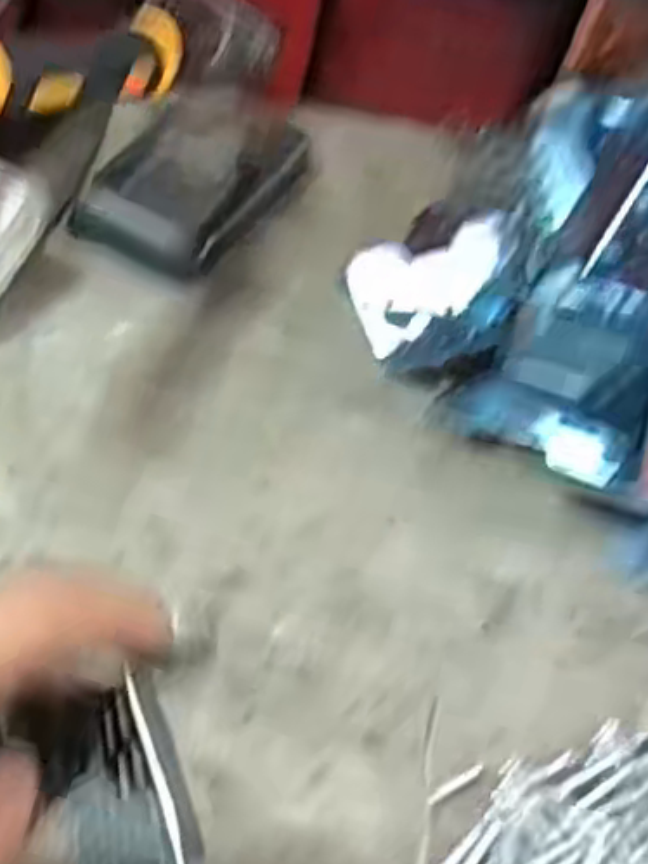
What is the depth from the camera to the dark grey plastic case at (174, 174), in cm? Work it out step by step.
Edge pixels: (122, 253), (267, 108)
Physical size across the line of sight ≈ 8.5 cm
Size in the image = √((267 - 122)² + (253 - 108)²) = 205 px
Focal length ≈ 1120 px
Distance = focal length · physical size / size in the image = 1120 · 8.5 / 205 = 46.4 cm
